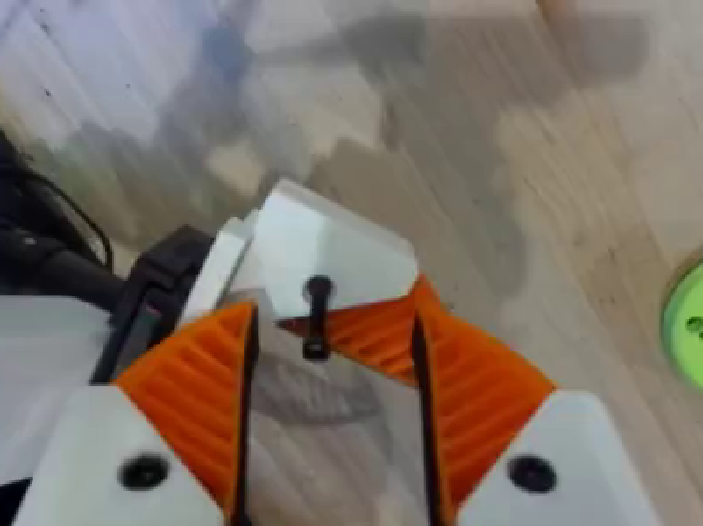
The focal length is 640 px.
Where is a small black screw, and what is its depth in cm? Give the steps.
Position in the image: (318, 316)
Edges: (316, 360), (318, 276)
Apparent size = sqrt((318 - 316)^2 + (360 - 276)^2) = 84 px
True size: about 2.7 cm
Distance = focal length * true size / apparent size = 640 * 2.7 / 84 = 20.6 cm
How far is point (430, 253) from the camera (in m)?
0.375
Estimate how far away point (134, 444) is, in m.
0.125
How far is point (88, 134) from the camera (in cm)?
37.2
